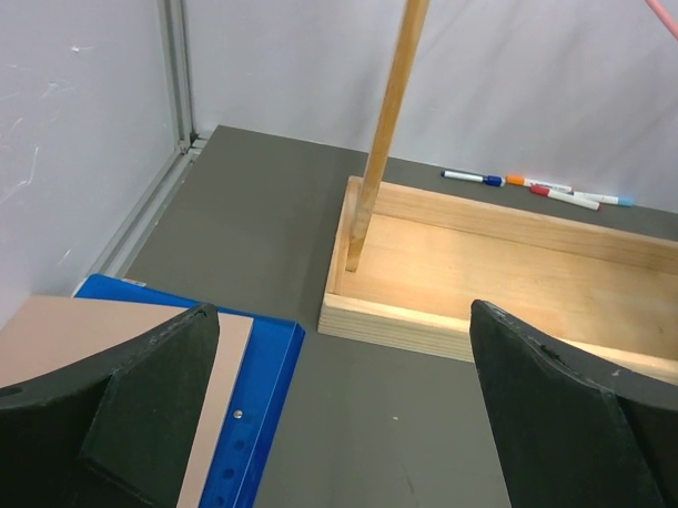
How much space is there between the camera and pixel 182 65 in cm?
67.2

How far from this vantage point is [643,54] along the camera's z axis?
2.001ft

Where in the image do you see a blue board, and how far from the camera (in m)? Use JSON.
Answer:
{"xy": [251, 399], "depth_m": 0.402}

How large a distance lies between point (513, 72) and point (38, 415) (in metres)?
0.721

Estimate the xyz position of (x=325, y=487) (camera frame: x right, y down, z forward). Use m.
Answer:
(-0.012, 0.200, 0.368)

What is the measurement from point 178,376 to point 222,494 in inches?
11.15

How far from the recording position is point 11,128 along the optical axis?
39.0 cm

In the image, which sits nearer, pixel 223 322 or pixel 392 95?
pixel 392 95

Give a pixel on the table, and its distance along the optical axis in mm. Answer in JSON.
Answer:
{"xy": [340, 410], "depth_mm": 419}

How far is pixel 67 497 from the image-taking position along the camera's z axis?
7.1 centimetres

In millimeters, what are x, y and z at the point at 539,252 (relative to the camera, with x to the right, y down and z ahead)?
(292, -2, 627)

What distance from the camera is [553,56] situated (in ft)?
2.043

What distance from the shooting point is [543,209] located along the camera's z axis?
719 mm

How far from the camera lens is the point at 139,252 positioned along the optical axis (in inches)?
20.61

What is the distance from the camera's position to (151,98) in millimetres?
631

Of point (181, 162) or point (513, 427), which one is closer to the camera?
point (513, 427)

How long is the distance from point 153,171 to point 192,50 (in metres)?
0.198

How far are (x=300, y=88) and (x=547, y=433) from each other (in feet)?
2.247

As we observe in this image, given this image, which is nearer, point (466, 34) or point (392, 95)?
point (392, 95)
